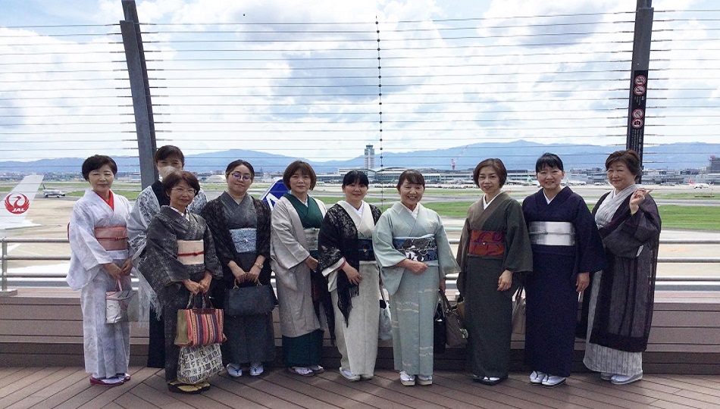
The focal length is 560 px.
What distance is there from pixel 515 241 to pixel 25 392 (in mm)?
3366

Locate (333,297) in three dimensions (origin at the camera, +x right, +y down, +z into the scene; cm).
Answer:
(-18, 65, 394)

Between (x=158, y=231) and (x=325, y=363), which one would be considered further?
(x=325, y=363)

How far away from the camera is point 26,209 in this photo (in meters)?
16.8

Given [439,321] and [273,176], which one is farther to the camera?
[273,176]

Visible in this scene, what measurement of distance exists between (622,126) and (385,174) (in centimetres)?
189

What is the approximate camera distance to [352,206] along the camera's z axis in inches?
152

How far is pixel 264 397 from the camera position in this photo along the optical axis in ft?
11.7

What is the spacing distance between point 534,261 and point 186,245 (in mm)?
2289

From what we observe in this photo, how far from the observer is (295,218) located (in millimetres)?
3908

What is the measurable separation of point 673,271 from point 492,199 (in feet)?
32.9

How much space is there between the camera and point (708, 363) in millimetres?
3908

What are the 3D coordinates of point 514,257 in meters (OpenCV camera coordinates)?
(1.00, 0.34, 3.62)

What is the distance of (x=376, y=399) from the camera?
11.5 ft

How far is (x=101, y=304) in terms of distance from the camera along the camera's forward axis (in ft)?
12.3

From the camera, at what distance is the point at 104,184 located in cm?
378

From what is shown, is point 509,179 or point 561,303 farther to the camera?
point 509,179

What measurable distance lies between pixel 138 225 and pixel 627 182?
129 inches

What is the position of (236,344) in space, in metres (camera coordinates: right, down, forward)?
(-0.86, 0.97, 3.88)

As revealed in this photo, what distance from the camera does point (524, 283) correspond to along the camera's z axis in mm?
3852

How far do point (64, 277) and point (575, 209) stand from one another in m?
3.89
